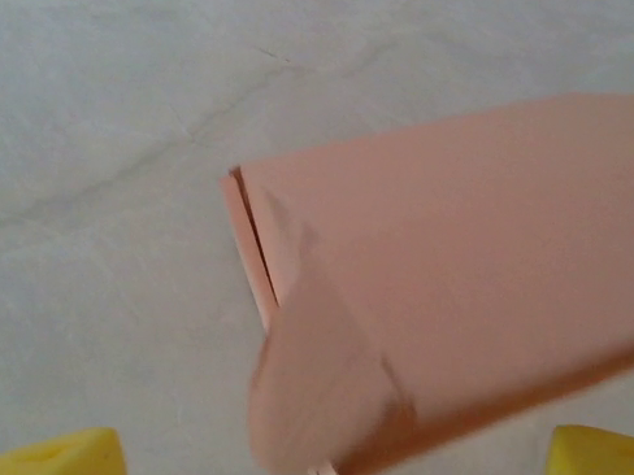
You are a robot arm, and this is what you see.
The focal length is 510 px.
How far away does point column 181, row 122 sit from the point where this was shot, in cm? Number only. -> 24.1
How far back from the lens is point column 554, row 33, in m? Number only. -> 0.299
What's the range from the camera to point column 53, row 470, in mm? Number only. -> 73
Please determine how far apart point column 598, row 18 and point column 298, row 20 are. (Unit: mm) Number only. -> 184
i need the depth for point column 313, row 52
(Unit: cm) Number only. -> 27.3
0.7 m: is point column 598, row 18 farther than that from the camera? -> No.
